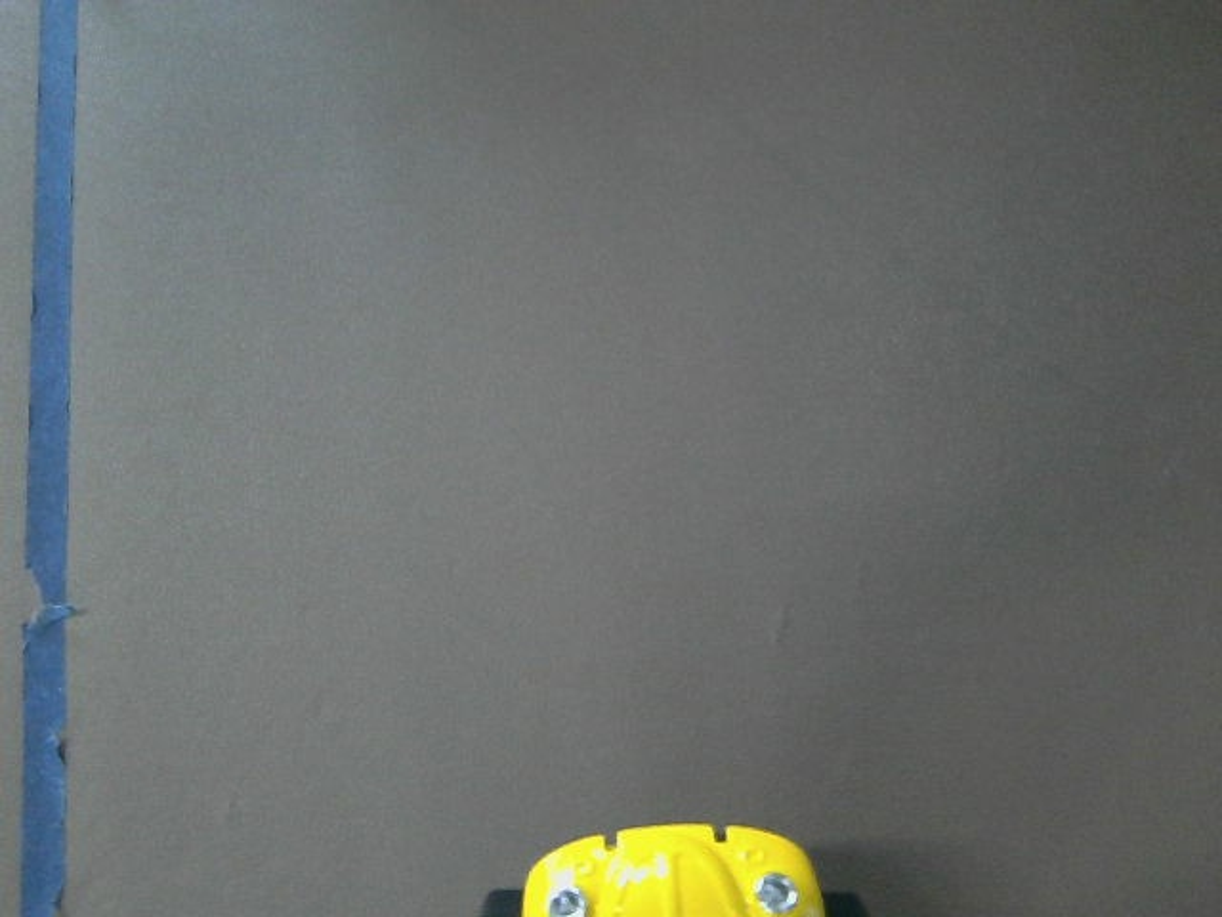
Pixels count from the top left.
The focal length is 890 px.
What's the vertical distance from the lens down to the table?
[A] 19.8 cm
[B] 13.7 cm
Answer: A
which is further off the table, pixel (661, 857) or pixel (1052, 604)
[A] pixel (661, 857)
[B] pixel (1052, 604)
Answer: A
